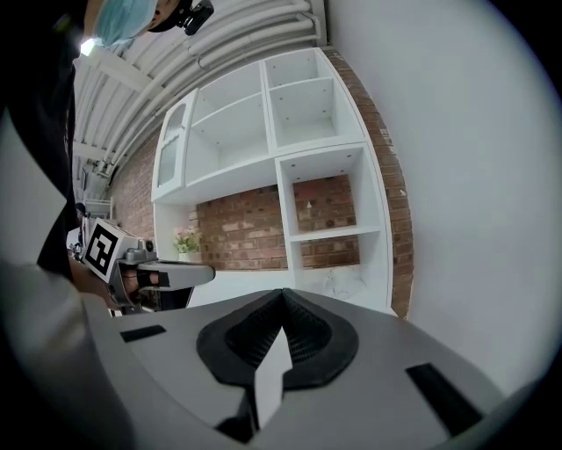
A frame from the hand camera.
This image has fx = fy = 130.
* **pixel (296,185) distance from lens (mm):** 691
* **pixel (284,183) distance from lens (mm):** 407
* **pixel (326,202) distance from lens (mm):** 654
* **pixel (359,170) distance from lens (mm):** 399
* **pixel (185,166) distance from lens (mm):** 491
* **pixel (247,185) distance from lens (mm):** 611
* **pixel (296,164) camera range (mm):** 424
